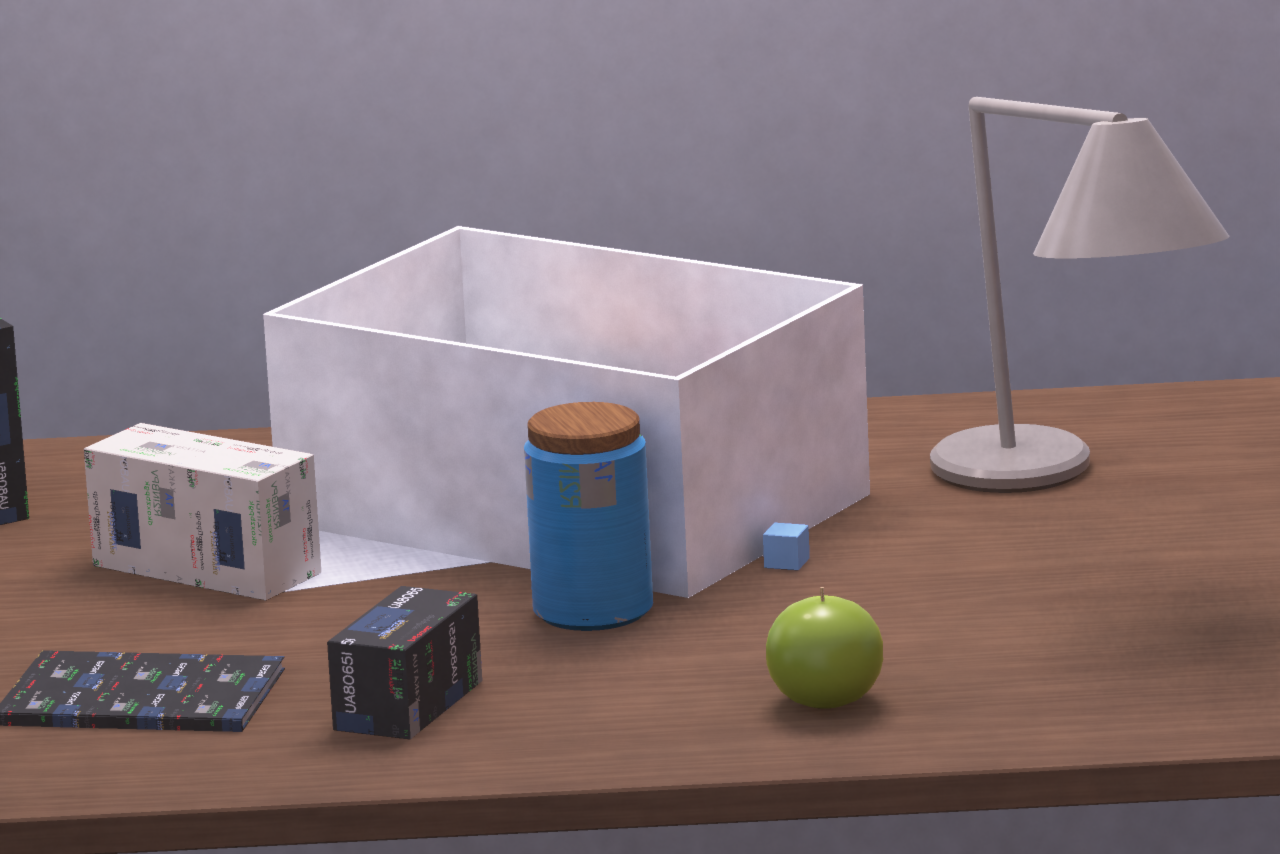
Determine whether the jar seen at x=588, y=516 is positioned at a distance of less than 170 centimetres from the camera. Format: JSON Answer: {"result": false}
Please determine how far apart the surface at x=138, y=128 and the jar seen at x=588, y=516 are. [centimetres] Format: JSON Answer: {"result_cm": 86}
How far from the camera would you say the surface at x=610, y=418 is? [centimetres] Format: JSON Answer: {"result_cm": 422}
distance camera the box seen at x=203, y=511
[centimetres] Format: JSON Answer: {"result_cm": 434}
is the camera less than 200 centimetres away from the surface at x=138, y=128
Format: JSON Answer: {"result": false}
What's the depth to the block seen at x=786, y=546? [centimetres] Format: JSON Answer: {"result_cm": 433}
Need depth of the surface at x=615, y=480 from the camera. [centimetres] Format: JSON Answer: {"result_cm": 420}
